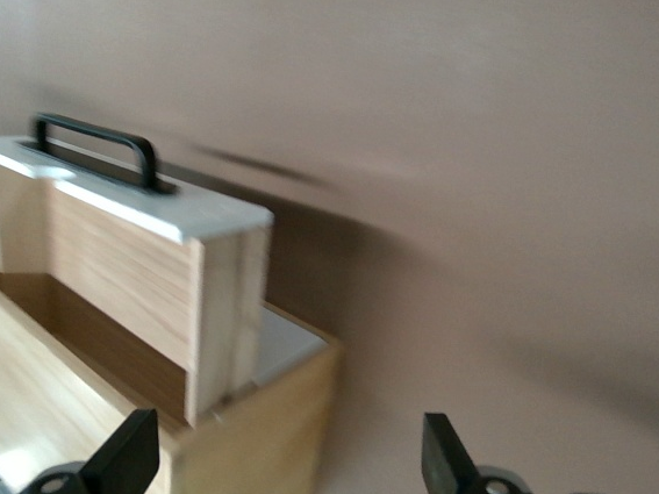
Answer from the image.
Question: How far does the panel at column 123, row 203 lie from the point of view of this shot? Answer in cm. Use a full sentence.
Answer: The camera is separated from the panel at column 123, row 203 by 29.4cm.

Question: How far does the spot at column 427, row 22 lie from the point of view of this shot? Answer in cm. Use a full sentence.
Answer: The camera is separated from the spot at column 427, row 22 by 33.8cm.

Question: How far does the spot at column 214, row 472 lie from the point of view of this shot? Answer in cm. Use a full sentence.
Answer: The camera is separated from the spot at column 214, row 472 by 32.4cm.

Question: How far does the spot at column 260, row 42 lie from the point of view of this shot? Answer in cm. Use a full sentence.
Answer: The camera is separated from the spot at column 260, row 42 by 42.9cm.

